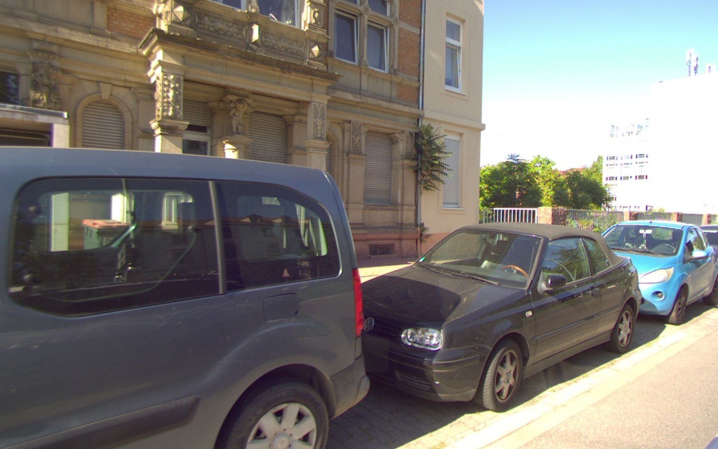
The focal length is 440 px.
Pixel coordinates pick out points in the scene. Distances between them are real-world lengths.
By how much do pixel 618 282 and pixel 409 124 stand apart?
922cm

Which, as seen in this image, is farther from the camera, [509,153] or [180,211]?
[509,153]

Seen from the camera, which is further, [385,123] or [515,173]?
[515,173]

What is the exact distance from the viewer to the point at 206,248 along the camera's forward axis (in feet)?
6.89

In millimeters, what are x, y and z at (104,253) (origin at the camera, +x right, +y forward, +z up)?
(-1059, 1889, -114)

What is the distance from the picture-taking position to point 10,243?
5.60 feet

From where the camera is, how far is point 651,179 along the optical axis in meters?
73.5

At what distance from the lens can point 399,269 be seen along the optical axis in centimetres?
481

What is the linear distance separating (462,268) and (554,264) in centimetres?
87

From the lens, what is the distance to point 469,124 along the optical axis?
1462 cm

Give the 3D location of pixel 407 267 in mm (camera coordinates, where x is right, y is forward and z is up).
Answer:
(518, 4652, -439)

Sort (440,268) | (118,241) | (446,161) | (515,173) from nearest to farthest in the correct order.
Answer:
(118,241) → (440,268) → (446,161) → (515,173)

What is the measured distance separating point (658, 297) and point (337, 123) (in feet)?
27.1

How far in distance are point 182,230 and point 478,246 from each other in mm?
3094

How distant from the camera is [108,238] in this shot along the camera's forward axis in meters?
1.85

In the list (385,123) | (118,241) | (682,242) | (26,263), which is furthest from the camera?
(385,123)

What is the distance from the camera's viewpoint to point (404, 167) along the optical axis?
13144 millimetres

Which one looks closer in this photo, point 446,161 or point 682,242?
point 682,242

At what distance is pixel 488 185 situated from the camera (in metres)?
38.6

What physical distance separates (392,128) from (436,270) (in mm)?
8935

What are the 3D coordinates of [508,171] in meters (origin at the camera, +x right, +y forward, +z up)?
(12.26, 35.33, 4.11)

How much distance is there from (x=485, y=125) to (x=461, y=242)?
11.4 metres

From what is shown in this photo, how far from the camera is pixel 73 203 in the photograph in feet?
5.98
